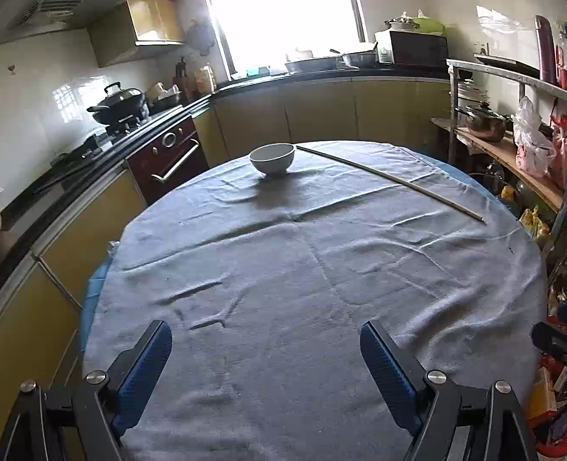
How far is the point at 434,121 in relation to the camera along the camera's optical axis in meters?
1.295

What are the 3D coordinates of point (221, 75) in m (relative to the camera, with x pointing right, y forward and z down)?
(-0.466, 1.815, -1.256)

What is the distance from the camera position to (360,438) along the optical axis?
7.08 inches

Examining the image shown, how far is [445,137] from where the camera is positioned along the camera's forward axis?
4.324ft

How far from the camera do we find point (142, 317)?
341 mm

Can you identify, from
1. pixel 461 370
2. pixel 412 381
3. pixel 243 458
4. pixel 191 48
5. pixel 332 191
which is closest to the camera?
pixel 412 381

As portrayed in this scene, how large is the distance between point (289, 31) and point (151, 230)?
77.64 inches

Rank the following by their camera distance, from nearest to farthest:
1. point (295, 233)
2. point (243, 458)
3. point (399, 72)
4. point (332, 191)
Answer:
1. point (243, 458)
2. point (295, 233)
3. point (332, 191)
4. point (399, 72)

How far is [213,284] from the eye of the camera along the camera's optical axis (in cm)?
37.8

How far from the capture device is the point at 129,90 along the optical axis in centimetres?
101.5

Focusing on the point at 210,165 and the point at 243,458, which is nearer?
the point at 243,458

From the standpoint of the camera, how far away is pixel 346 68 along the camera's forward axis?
1.387m

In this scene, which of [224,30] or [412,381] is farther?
[224,30]

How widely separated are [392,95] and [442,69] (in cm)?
51.0

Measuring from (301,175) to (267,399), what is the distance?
1.624 ft

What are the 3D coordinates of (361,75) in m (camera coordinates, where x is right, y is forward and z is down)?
(0.474, 1.321, -0.924)

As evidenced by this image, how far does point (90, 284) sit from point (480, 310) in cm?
65.5

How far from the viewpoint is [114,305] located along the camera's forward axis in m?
0.367

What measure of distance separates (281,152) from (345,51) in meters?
1.471

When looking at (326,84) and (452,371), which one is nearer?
(452,371)

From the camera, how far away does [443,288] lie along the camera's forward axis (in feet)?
0.970

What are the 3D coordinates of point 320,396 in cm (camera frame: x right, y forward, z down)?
(4.0, 22.4, 16.4)

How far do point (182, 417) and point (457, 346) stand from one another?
1.043ft
